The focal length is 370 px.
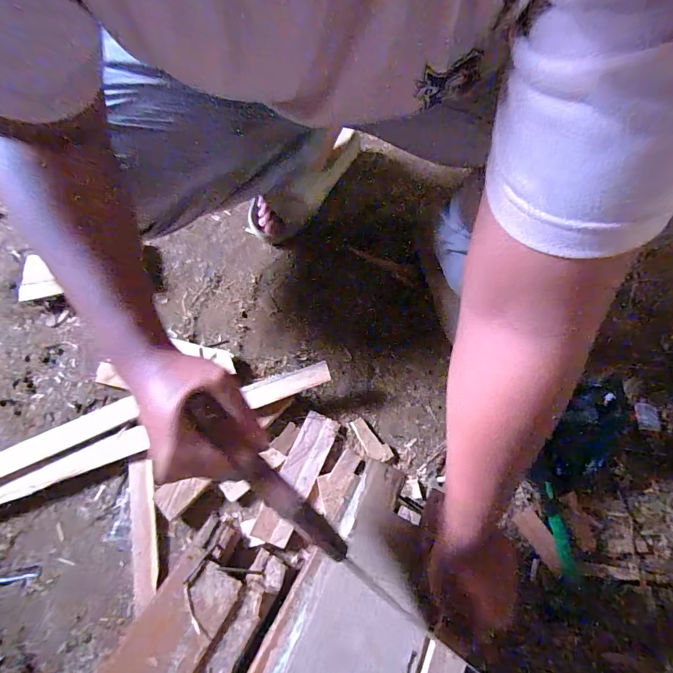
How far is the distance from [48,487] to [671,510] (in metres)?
0.93

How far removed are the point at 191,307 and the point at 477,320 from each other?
0.54 metres

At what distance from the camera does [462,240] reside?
0.52 metres

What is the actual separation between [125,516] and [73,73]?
1.837 ft

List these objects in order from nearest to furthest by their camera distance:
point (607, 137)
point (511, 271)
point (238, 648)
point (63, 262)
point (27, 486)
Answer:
point (607, 137), point (511, 271), point (238, 648), point (27, 486), point (63, 262)

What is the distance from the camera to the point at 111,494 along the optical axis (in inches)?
22.39

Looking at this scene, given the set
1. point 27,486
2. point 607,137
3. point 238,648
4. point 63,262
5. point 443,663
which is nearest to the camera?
point 607,137

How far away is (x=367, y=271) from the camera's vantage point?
649 millimetres

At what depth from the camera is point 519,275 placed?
0.25m

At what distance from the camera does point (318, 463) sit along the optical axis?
567mm

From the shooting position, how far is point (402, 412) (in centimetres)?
61.3

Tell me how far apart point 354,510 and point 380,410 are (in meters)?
0.19

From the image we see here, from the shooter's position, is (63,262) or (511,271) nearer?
(511,271)

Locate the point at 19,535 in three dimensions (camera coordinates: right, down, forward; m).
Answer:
(-0.470, 0.295, 0.551)

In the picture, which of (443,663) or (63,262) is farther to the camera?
(63,262)

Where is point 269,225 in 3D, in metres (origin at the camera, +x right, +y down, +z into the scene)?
(-0.127, -0.211, 0.704)

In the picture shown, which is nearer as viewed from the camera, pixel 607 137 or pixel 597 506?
pixel 607 137

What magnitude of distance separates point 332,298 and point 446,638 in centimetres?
48.5

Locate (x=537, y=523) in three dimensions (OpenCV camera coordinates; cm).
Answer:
(30.1, 28.0, 55.8)

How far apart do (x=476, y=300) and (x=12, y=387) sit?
733 millimetres

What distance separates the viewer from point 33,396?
0.61 metres

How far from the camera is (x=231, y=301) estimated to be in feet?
2.25

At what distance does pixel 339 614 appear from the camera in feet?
1.27
